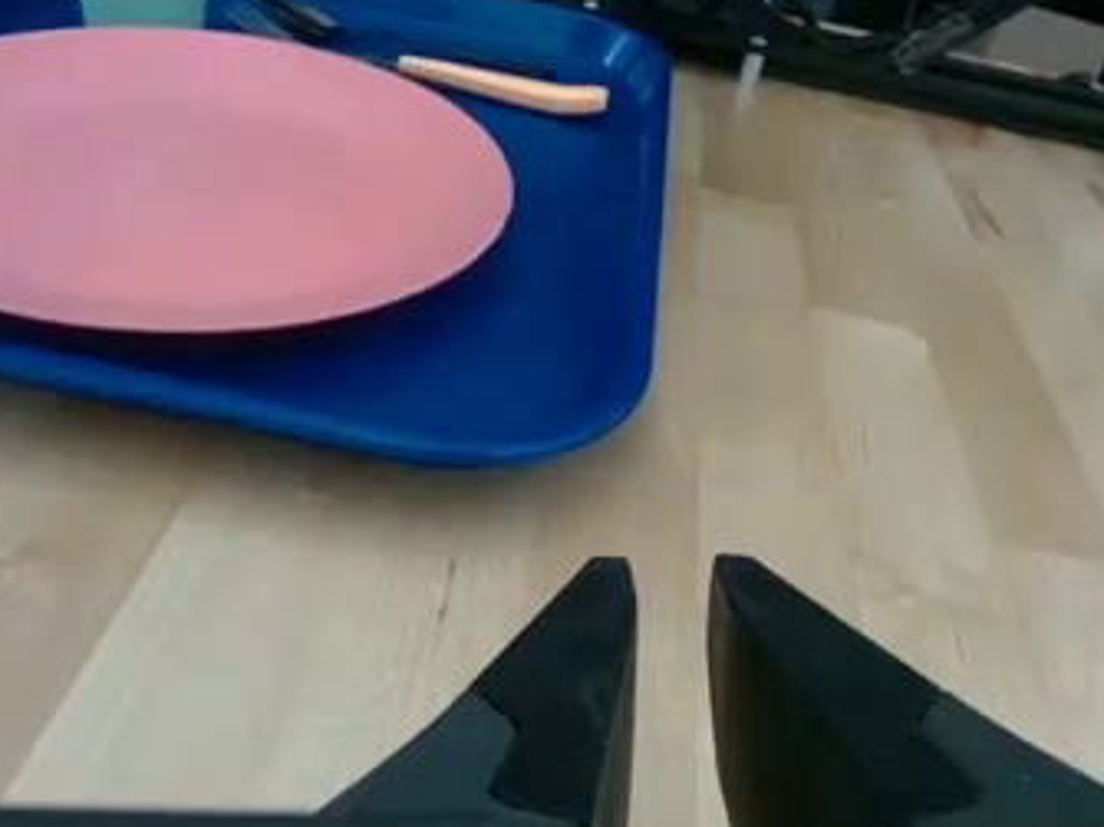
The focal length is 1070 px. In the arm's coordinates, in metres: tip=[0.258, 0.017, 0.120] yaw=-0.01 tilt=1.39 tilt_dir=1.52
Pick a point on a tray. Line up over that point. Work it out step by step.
Tray: pixel (479, 377)
Spot straight below the gripper: below the picture
Gap right in the picture ~ -0.020 m
Gap up in the picture ~ 0.240 m
Picture right, in the arm's axes = (cos(yaw), sin(yaw)) = (cos(-0.01), sin(-0.01)) = (1.000, -0.010)
Picture up, in the arm's axes = (-sin(yaw), cos(yaw)) = (0.010, 1.000)
Move = gap right * picture right + gap up * picture up = -0.020 * (1.000, -0.010) + 0.240 * (0.010, 1.000) = (-0.018, 0.240) m
Target = tip + move = (0.258, 0.017) + (-0.018, 0.240) = (0.240, 0.257) m
Length of the move = sqrt((-0.018)**2 + 0.240**2) = 0.241 m
Lined up before moving (within 0.02 m)? 0.241 >= 0.02, so no
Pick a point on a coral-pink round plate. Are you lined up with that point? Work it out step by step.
Coral-pink round plate: pixel (113, 179)
Spot straight below the gripper: below the picture
Gap right in the picture ~ -0.176 m
Gap up in the picture ~ 0.327 m
Picture right, in the arm's axes = (cos(yaw), sin(yaw)) = (cos(-0.01), sin(-0.01)) = (1.000, -0.010)
Picture up, in the arm's axes = (-sin(yaw), cos(yaw)) = (0.010, 1.000)
Move = gap right * picture right + gap up * picture up = -0.176 * (1.000, -0.010) + 0.327 * (0.010, 1.000) = (-0.173, 0.329) m
Target = tip + move = (0.258, 0.017) + (-0.173, 0.329) = (0.085, 0.346) m
Length of the move = sqrt((-0.173)**2 + 0.329**2) = 0.372 m
Lined up (within 0.02 m)? 0.372 >= 0.02, so no
